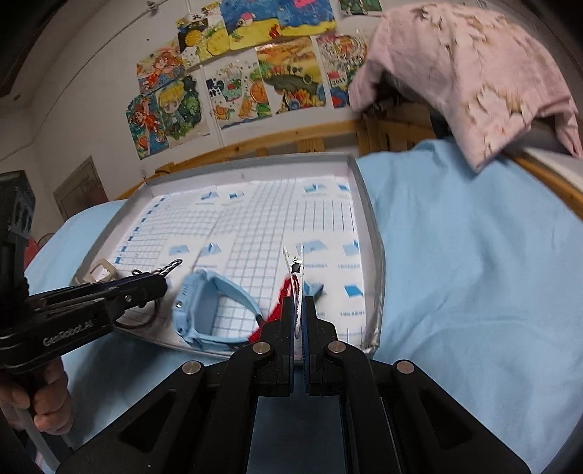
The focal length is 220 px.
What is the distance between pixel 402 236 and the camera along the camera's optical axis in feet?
0.567

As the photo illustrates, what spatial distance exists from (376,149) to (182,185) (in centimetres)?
84.1

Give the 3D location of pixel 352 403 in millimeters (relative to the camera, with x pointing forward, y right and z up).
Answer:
(51, 17, -45)

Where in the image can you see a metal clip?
(293,263)

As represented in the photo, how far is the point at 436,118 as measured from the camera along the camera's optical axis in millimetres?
313

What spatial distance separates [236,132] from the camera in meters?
0.955

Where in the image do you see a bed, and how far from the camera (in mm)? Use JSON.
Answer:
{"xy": [456, 255], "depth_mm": 139}

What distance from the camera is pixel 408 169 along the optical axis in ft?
0.797

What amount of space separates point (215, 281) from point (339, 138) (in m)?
0.954

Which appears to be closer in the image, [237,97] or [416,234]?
[416,234]

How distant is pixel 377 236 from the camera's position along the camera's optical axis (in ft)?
0.518

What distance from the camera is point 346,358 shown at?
2.83 inches

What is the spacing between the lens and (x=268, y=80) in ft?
2.641

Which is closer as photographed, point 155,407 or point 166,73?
point 155,407

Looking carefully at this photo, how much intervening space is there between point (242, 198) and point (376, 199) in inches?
6.43

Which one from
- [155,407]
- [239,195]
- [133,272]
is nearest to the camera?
[155,407]

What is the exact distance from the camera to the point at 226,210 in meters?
0.266

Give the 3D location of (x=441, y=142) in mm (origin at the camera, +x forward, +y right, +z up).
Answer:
(251, 217, 152)

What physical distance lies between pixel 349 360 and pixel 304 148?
3.250 feet
